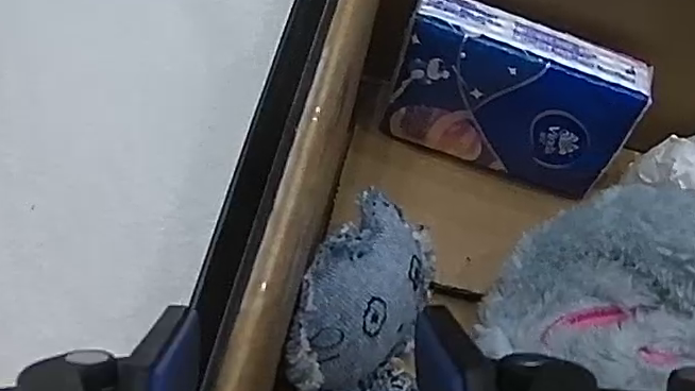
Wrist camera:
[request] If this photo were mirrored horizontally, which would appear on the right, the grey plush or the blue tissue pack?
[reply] the blue tissue pack
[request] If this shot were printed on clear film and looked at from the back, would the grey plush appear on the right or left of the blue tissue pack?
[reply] left
